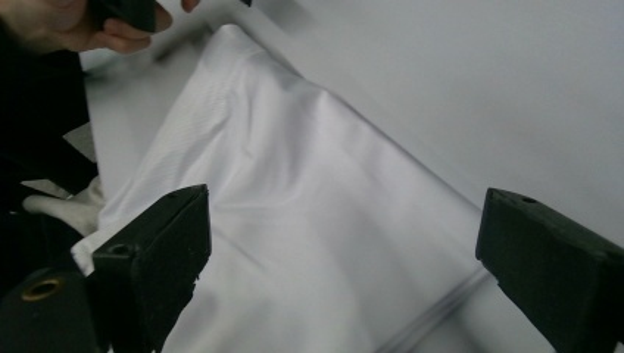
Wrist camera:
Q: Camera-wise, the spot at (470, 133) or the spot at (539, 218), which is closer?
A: The spot at (539, 218).
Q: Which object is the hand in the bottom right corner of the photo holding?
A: The hand is at the top left, holding something dark.
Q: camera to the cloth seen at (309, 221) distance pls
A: 169 millimeters.
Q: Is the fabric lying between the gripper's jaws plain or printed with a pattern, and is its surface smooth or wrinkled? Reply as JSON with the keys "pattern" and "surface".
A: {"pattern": "plain", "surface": "wrinkled"}
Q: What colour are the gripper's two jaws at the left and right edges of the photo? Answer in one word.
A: Black
